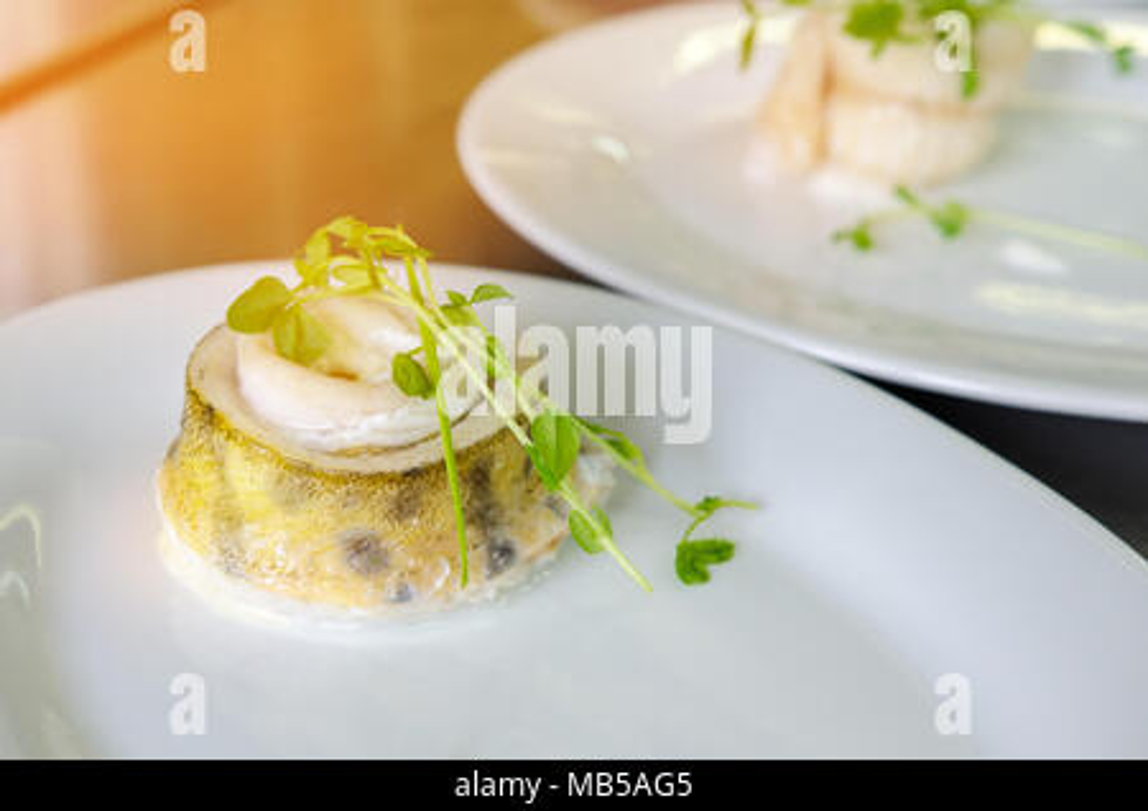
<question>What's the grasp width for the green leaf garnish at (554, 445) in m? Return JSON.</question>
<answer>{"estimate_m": 0.008}</answer>
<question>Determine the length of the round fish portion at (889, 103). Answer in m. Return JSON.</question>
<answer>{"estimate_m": 0.066}</answer>
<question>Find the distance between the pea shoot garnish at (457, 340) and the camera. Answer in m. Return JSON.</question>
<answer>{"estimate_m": 0.346}</answer>
